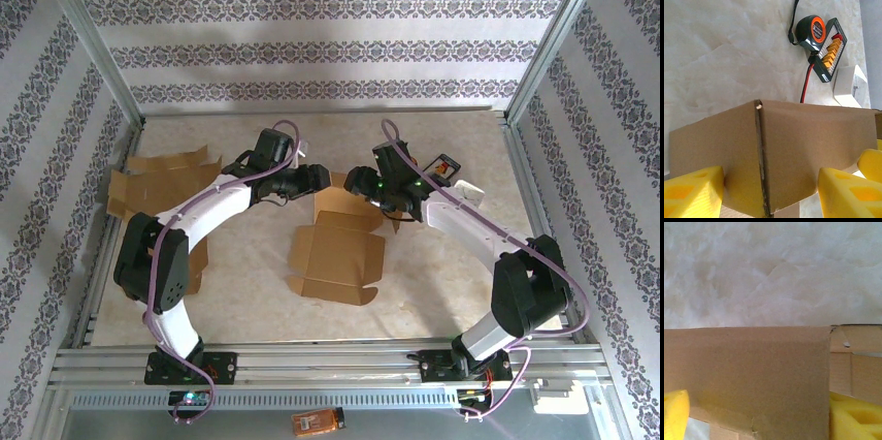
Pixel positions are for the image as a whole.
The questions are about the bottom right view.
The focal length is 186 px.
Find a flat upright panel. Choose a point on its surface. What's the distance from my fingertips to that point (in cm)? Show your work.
Where the fingertips would meet: pixel (749, 398), depth ≈ 9.3 cm
Flat upright panel: pixel (734, 374), depth ≈ 8.6 cm
Ahead = object depth − fingertip depth = 8.6 − 9.3 = -0.7 cm
Right of the fingertips ≈ -0.7 cm
Down from the fingertips ≈ -1.4 cm
Distance = √(ahead² + right² + down²) = √((-0.7)² + (-0.7)² + (-1.4)²) = 1.7 cm
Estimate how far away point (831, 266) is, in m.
0.211
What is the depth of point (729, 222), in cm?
29.3
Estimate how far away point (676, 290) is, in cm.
36.0
